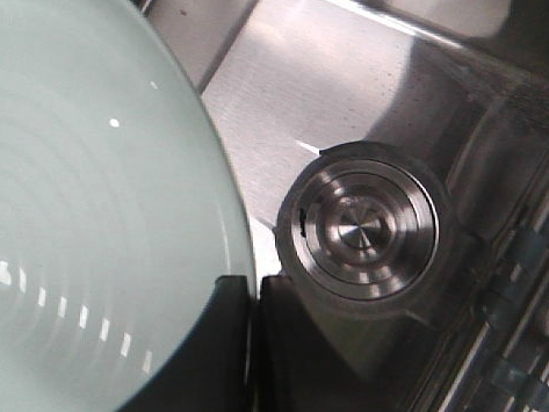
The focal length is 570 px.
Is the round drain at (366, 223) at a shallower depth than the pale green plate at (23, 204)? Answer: no
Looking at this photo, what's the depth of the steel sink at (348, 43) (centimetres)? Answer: 46.3 centimetres
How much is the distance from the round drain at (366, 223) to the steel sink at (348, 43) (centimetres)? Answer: 14.9 centimetres
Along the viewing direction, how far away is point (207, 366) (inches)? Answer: 3.2 inches
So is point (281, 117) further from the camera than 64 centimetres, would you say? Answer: no
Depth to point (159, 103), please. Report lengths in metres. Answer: 0.139 metres
